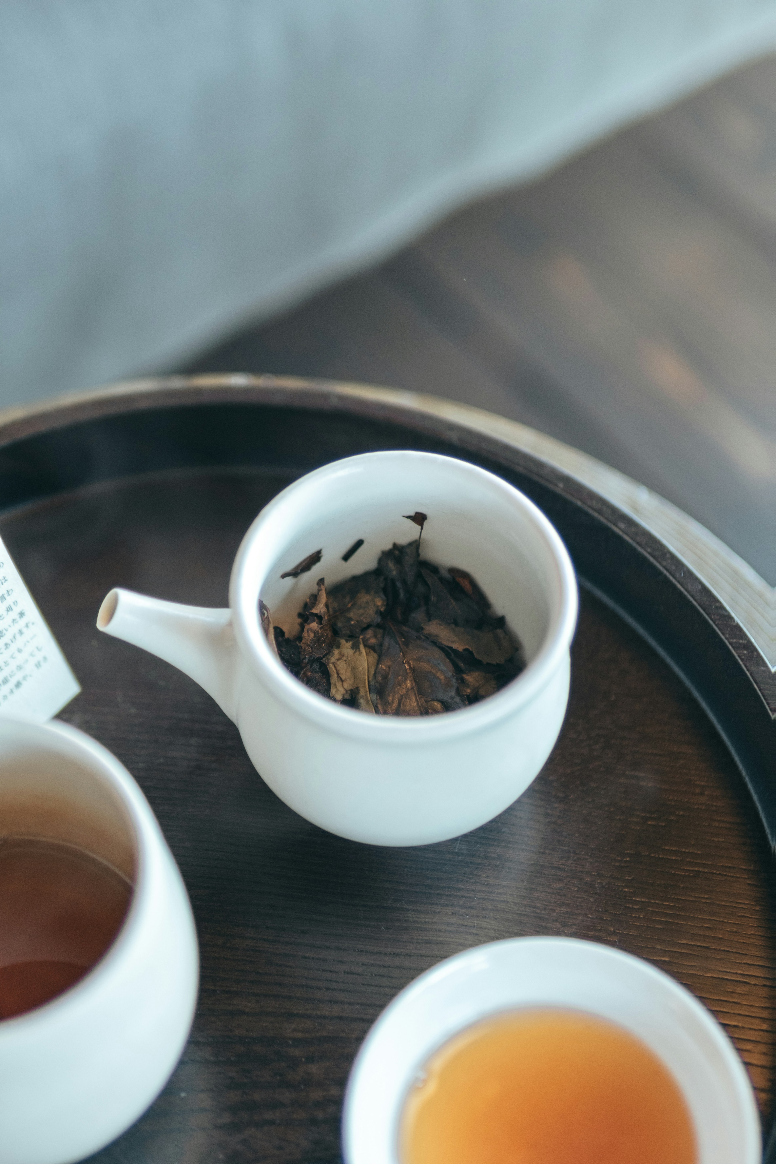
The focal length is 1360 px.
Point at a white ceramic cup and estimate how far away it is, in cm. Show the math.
Position in the image: (353, 742)
Opposite edges: (98, 623), (565, 661)
Span in pixels = √((565 − 98)² + (661 − 623)²) = 469 px
True span ≈ 11.2 cm
Depth = focal length × true span ÷ span in pixels = 1360 × 11.2 ÷ 469 = 32.5 cm
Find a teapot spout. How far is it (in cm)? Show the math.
Position in the image: (178, 638)
Opposite edges: (105, 596), (235, 673)
Span in pixels = √((235 − 105)² + (673 − 596)²) = 151 px
True span ≈ 3.7 cm
Depth = focal length × true span ÷ span in pixels = 1360 × 3.7 ÷ 151 = 33.3 cm
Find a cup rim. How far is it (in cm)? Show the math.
Position in the image: (351, 715)
Opposite edges: (229, 600), (571, 638)
Span in pixels = √((571 − 229)² + (638 − 600)²) = 344 px
True span ≈ 7.7 cm
Depth = focal length × true span ÷ span in pixels = 1360 × 7.7 ÷ 344 = 30.4 cm
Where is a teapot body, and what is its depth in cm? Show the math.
Position in the image: (398, 766)
Opposite edges: (254, 764), (542, 766)
Span in pixels = √((542 − 254)² + (766 − 764)²) = 288 px
True span ≈ 6.6 cm
Depth = focal length × true span ÷ span in pixels = 1360 × 6.6 ÷ 288 = 31.2 cm
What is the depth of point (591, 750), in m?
0.373
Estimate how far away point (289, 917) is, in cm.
34.1
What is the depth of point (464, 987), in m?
0.300
